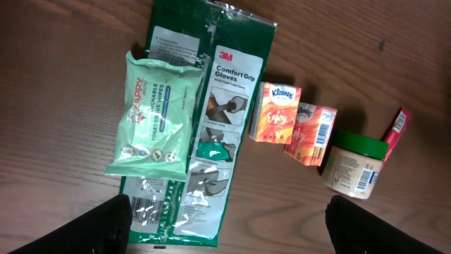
What is the green glove pack @ (207,35)'s position relative to the fingertips, in the tool frame, in cm?
Answer: Left by 2 cm, up by 5 cm, forward by 20 cm
Give the horizontal offset in the image from the fingertips to the jar. In cm, please.
Answer: Right by 17 cm
How far forward must the end effector still travel before its fingertips draw even with the jar, in cm?
Answer: 18 cm
I want to know the distance between the gripper fingertips and the barcode @ (146,207). In cm, please.
Answer: 21 cm
